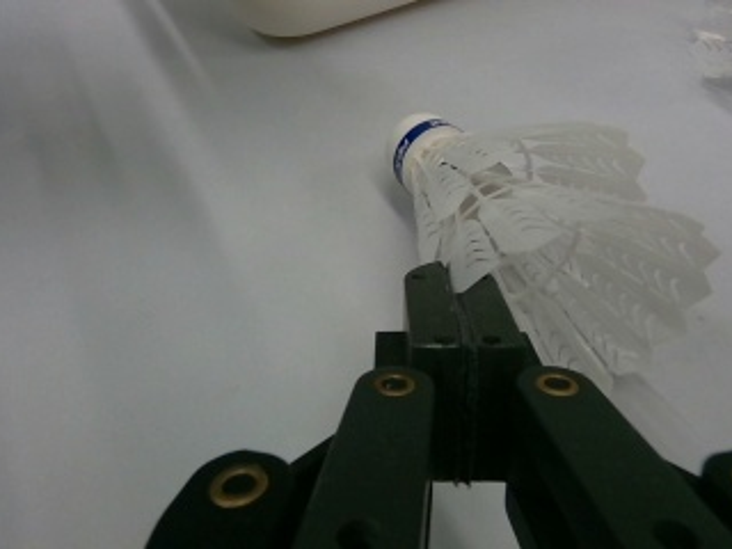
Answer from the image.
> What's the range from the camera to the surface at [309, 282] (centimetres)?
Roughly 15.8 centimetres.
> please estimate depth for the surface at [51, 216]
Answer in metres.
Looks like 0.186 metres.
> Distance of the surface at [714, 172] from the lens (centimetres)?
Approximately 17.0 centimetres.
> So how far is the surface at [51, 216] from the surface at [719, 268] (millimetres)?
approx 227 millimetres
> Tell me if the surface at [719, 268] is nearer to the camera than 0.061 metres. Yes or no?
no
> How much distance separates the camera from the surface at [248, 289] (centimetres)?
Roughly 15.9 centimetres from the viewpoint.
